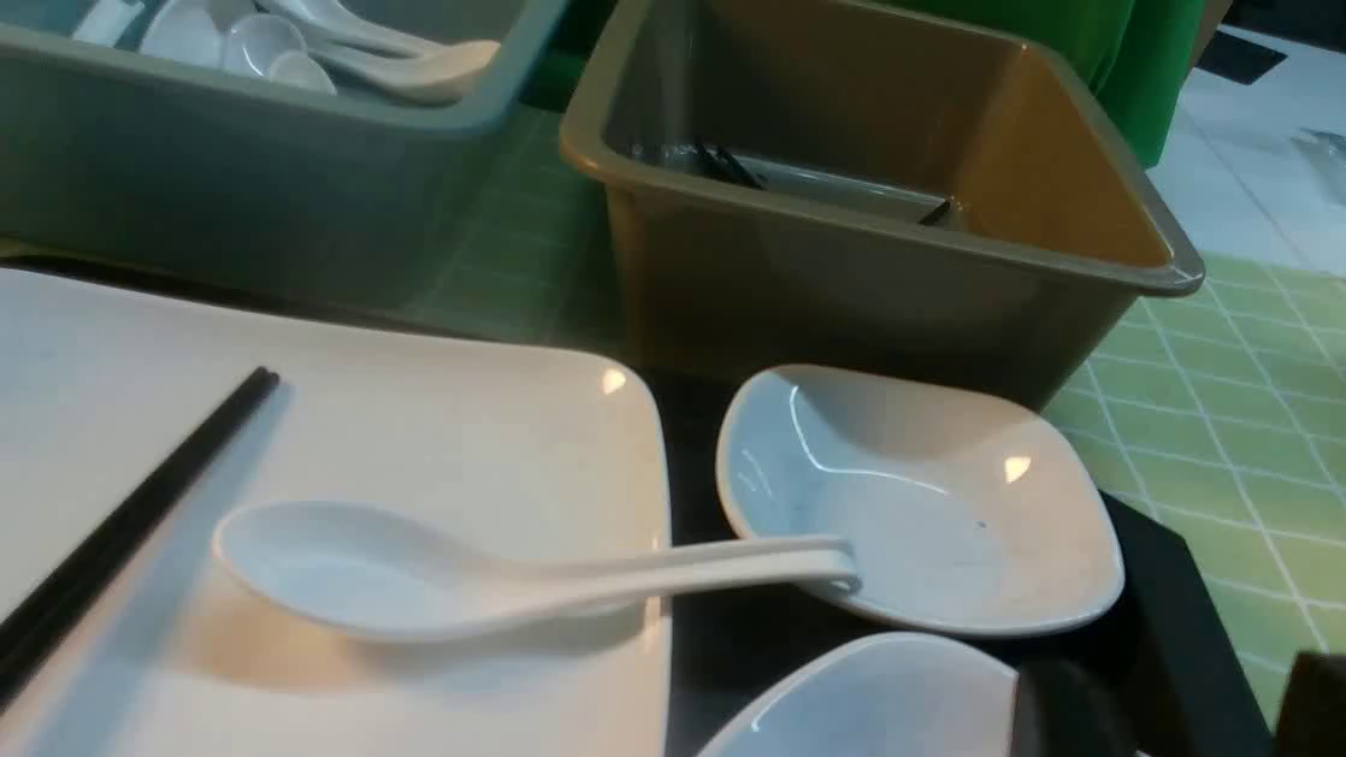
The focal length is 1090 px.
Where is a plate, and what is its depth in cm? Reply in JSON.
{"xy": [911, 467], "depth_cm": 39.1}
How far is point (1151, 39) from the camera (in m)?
0.646
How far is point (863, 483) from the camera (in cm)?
38.4
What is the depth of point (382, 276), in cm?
42.2
